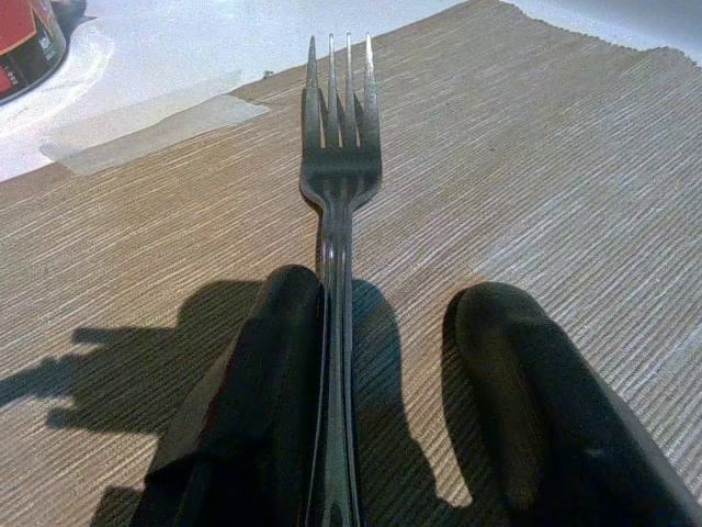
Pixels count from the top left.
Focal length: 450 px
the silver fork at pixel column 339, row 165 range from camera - 14cm
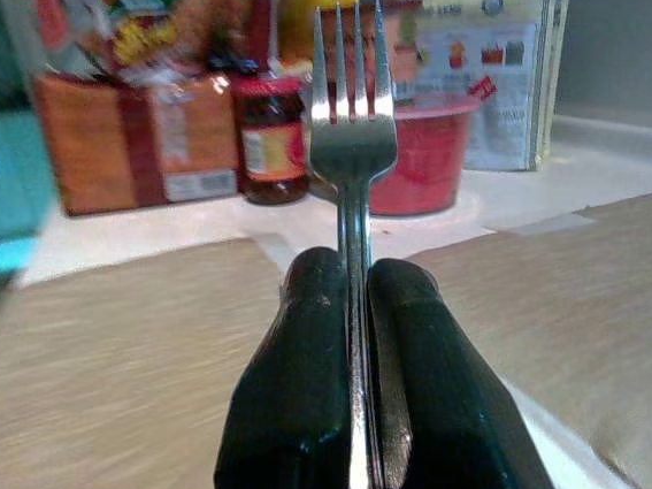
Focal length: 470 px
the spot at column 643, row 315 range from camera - 23cm
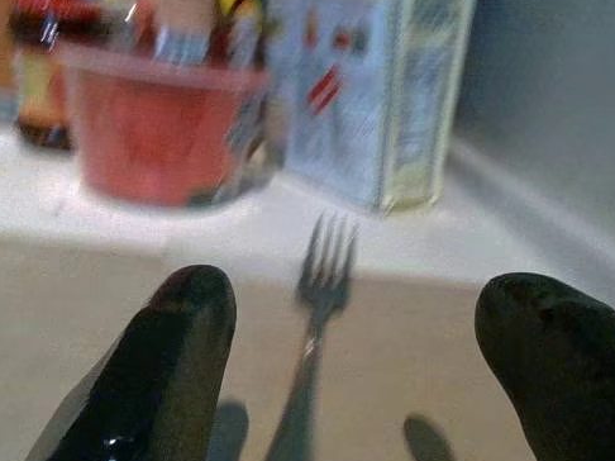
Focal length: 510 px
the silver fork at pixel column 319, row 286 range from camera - 25cm
